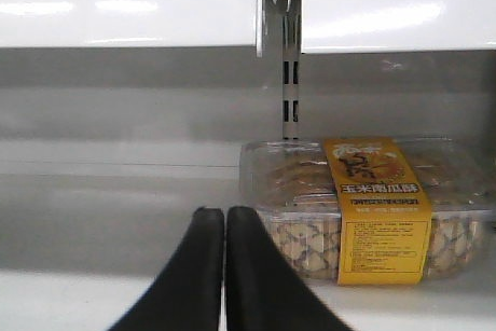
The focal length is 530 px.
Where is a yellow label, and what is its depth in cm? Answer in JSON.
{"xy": [386, 208], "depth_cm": 43.9}
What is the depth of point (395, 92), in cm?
61.9
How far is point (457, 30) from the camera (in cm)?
22.4
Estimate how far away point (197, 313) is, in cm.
7.6
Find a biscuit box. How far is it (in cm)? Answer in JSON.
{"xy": [285, 179], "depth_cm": 50.6}
